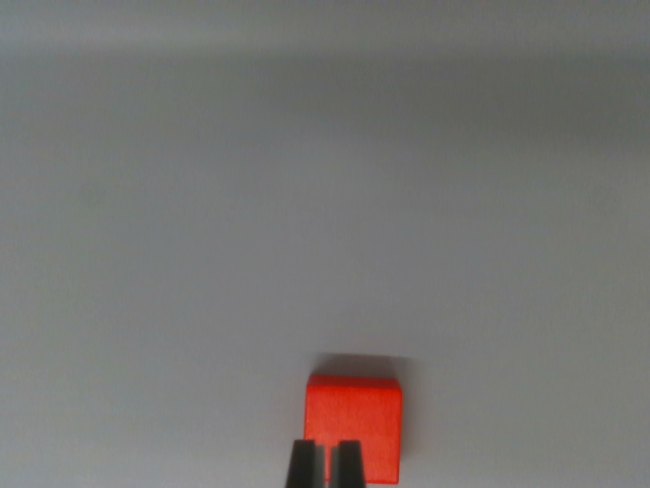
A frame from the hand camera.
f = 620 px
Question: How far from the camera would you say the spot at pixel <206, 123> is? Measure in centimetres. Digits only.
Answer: 30.1

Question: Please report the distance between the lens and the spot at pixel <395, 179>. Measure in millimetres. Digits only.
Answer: 300

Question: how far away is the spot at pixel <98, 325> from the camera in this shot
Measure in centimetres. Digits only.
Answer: 30.5

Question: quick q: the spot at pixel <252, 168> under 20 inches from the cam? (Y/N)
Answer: Y.

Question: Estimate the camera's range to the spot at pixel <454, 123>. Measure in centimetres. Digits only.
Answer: 29.7

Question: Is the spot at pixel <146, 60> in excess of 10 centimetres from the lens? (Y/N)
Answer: Y.

